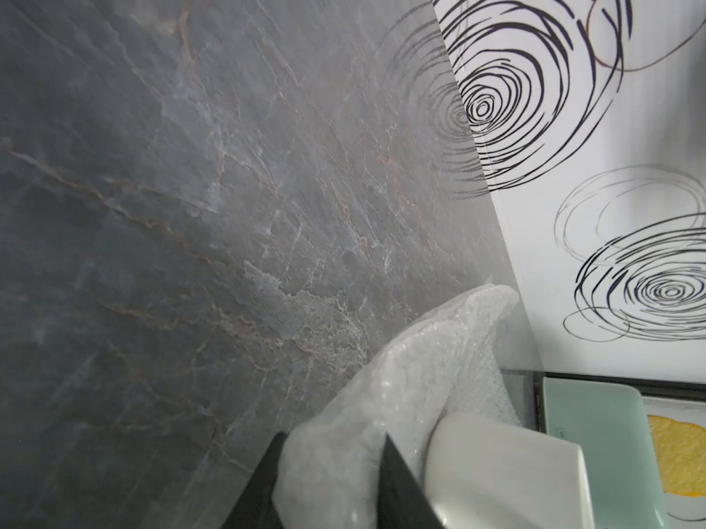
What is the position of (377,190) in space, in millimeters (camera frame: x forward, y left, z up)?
(214, -16, 49)

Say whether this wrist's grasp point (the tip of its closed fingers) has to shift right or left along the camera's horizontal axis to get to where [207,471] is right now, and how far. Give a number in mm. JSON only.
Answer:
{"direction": "left", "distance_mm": 42}

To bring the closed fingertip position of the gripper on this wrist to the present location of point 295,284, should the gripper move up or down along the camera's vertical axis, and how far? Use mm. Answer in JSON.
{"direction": "up", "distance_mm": 42}

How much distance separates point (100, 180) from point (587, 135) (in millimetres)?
583

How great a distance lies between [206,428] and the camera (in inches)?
3.85

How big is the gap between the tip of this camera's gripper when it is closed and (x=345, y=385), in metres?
0.068

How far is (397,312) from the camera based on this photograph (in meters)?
0.218

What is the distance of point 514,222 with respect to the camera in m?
0.588

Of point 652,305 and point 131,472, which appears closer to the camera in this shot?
point 131,472

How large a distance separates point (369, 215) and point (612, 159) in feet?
1.562

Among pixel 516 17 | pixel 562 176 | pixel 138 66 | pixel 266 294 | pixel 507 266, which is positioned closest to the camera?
pixel 138 66

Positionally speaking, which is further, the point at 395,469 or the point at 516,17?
the point at 516,17

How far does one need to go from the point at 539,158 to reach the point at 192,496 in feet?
1.911

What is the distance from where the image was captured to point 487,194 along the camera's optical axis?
1.723 feet

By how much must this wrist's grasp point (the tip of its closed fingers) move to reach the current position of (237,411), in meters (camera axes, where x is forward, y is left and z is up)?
(0.013, 0.036, -0.001)

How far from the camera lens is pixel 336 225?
16.9 centimetres

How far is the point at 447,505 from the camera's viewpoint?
7.34 inches

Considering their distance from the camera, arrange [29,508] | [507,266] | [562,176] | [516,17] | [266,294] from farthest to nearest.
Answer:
1. [507,266]
2. [562,176]
3. [516,17]
4. [266,294]
5. [29,508]

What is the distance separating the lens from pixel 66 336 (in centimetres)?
7.1

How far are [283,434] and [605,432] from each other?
2.286 ft

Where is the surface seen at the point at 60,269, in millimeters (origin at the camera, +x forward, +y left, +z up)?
(71, 77, -1)

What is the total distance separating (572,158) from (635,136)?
69 millimetres

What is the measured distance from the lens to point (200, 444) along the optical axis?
0.314ft

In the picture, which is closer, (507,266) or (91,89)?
(91,89)

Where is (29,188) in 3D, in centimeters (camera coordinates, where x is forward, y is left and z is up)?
(6.8, 8.2, 1.8)

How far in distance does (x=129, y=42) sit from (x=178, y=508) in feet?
0.461

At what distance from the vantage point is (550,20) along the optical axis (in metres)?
0.389
